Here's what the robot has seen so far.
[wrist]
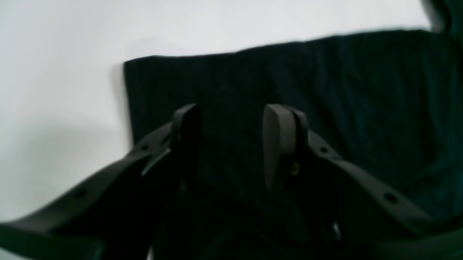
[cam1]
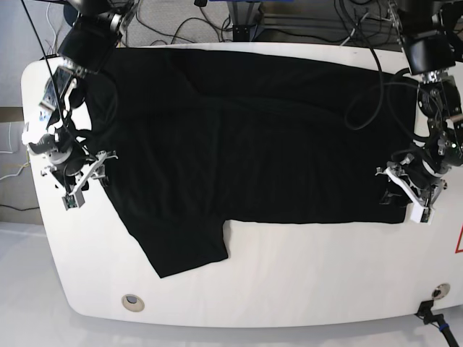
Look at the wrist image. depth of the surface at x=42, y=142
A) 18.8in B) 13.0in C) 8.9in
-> C
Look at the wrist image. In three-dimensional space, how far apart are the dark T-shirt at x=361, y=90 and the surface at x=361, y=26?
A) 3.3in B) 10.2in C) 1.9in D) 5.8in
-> A
